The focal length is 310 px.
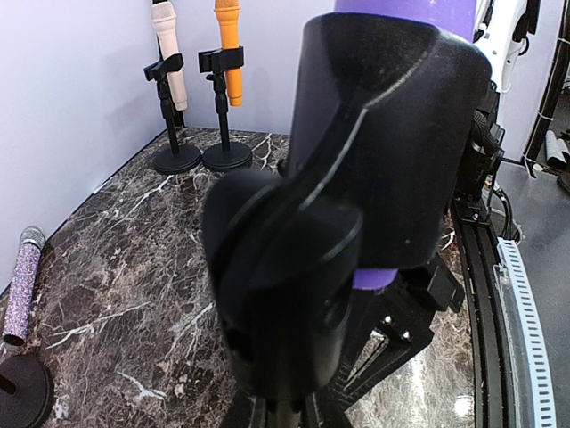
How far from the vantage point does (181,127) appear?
2.626 feet

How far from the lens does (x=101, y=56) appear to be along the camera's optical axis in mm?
527

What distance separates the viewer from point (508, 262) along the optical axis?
1.306 ft

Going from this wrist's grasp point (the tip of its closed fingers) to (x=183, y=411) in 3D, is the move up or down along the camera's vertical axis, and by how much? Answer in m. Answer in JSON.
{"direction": "down", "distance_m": 0.153}

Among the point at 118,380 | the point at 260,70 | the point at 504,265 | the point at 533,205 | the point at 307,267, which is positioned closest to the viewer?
the point at 307,267

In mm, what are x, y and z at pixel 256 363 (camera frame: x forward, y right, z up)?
(55, -4, -29)

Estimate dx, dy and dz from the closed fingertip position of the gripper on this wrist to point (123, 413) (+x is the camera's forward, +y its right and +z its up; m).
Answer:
(0.165, -0.172, -0.163)

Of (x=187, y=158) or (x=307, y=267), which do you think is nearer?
(x=307, y=267)

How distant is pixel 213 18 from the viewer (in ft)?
2.16

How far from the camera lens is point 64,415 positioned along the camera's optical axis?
0.24 meters

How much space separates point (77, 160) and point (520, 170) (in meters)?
1.05

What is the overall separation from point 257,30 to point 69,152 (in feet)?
1.69

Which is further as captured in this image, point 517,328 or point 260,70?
point 260,70

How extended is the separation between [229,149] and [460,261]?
501 millimetres

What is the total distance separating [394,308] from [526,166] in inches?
31.22

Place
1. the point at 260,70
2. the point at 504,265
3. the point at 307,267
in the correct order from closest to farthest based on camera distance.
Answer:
the point at 307,267 → the point at 504,265 → the point at 260,70

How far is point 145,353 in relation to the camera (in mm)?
317

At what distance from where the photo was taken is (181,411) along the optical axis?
0.875 feet

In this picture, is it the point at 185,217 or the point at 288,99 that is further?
the point at 288,99

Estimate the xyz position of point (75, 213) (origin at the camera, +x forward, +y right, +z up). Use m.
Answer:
(0.523, -0.407, 0.003)

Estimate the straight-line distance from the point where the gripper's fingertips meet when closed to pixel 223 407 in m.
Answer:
0.24

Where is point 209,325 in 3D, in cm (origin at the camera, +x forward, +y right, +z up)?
(35.1, -8.3, -13.5)

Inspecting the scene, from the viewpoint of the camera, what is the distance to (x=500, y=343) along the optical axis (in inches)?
11.74

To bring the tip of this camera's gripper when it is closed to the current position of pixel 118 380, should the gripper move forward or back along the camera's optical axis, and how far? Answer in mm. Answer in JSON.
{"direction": "forward", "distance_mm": 195}

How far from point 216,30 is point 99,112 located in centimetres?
36.1

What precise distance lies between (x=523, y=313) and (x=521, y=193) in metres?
0.35

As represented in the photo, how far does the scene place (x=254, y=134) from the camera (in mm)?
745
